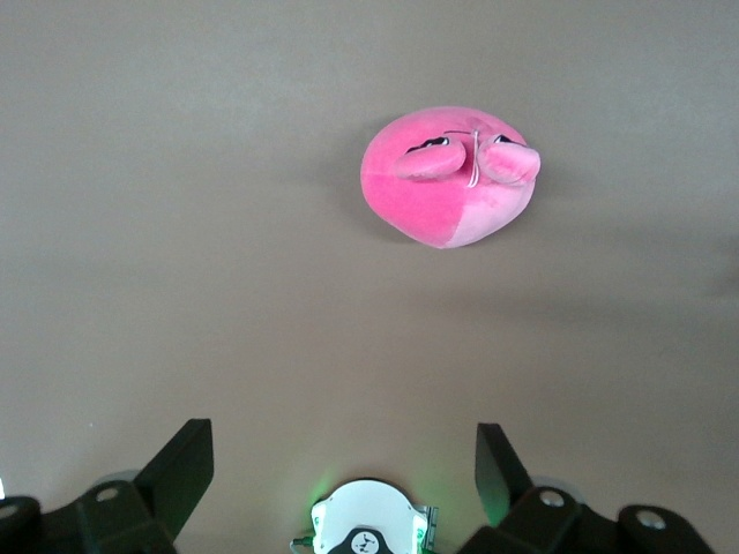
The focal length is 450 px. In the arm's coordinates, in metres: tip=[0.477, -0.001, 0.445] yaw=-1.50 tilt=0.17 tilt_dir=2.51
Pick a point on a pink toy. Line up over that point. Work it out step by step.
Pink toy: pixel (447, 172)
Spot straight below the gripper: (401, 256)
Gap right in the image ≈ 0.047 m
Gap up in the image ≈ 0.104 m
Image right, in the arm's axes = (cos(yaw), sin(yaw)) = (cos(-1.50), sin(-1.50)) = (0.071, -0.997)
Image up, in the arm's axes = (-sin(yaw), cos(yaw)) = (0.997, 0.071)
Move = gap right × image right + gap up × image up = 0.047 × (0.071, -0.997) + 0.104 × (0.997, 0.071) = (0.107, -0.039) m
Target = tip + move = (0.477, -0.001) + (0.107, -0.039) = (0.584, -0.040) m
Length of the move = √(0.107² + (-0.039)²) = 0.114 m
Lined up to begin with (within 0.02 m)? 0.114 ≥ 0.02, so no
